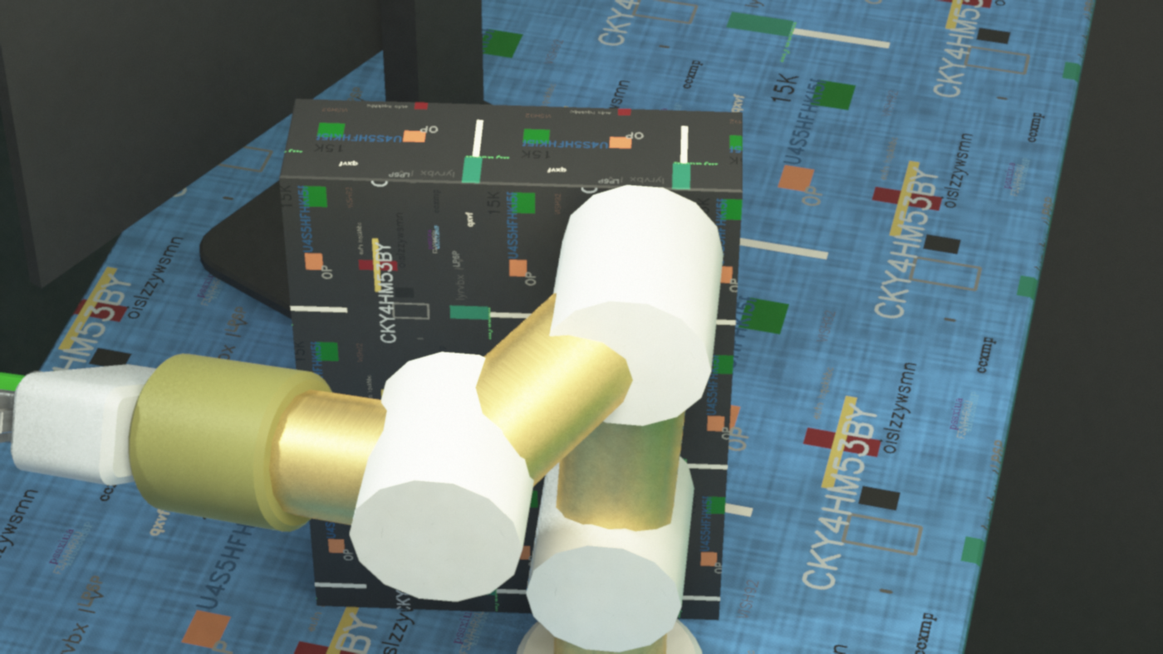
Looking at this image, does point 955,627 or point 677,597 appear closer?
point 677,597

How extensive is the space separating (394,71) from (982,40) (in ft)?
1.447

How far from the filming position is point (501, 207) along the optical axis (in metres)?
1.202

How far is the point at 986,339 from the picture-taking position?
1.534m

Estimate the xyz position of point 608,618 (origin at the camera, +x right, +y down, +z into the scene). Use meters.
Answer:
(0.012, 0.132, 1.231)

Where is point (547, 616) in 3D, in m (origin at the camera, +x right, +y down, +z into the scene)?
(-0.015, 0.131, 1.234)

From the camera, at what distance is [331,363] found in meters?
1.268

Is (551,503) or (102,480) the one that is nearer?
(102,480)

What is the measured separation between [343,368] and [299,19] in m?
0.239

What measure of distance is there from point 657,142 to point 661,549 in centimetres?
18.1

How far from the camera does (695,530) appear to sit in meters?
1.331

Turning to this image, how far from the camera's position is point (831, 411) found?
4.885 ft

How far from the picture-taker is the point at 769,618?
1.375 metres

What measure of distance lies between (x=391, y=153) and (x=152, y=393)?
15.4 cm

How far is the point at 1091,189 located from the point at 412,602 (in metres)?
1.842

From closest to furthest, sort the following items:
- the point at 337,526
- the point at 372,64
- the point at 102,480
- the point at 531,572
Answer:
the point at 102,480 → the point at 531,572 → the point at 337,526 → the point at 372,64

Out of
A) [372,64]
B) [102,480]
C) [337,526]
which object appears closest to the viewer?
[102,480]

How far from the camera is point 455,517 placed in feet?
3.556

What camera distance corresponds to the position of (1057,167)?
1652 millimetres

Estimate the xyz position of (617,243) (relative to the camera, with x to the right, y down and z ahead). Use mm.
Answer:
(15, -35, 1132)

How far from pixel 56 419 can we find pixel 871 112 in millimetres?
694

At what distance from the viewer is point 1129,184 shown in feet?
10.093
